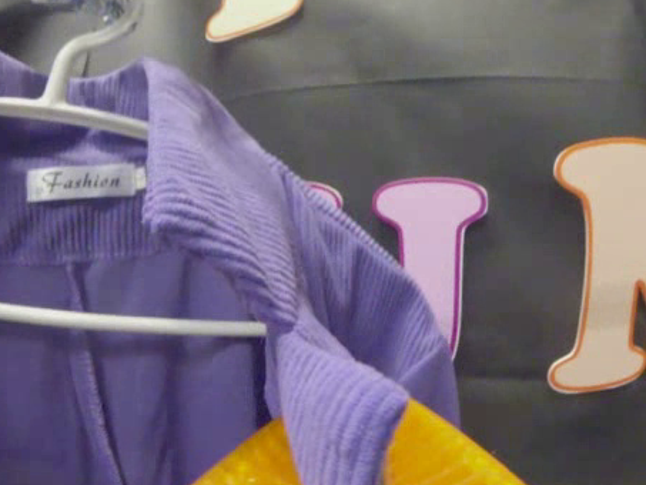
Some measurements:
> Depth of point (87, 405) from the viewer, in cm? No need to be exact.
18 cm from the camera.
> Depth of point (283, 451) from the viewer, in cm? No need to be exact.
10 cm from the camera.
> Depth of point (210, 19) from the viewer, in cm? No need to be exact.
60 cm from the camera.
> Depth of point (197, 20) from the viewer, in cm? No need to be exact.
61 cm from the camera.
> Depth of point (130, 297) from the viewer, in cm? No need to be exact.
19 cm from the camera.
> Depth of point (432, 445) from the viewer, in cm? No need to be exact.
10 cm from the camera.
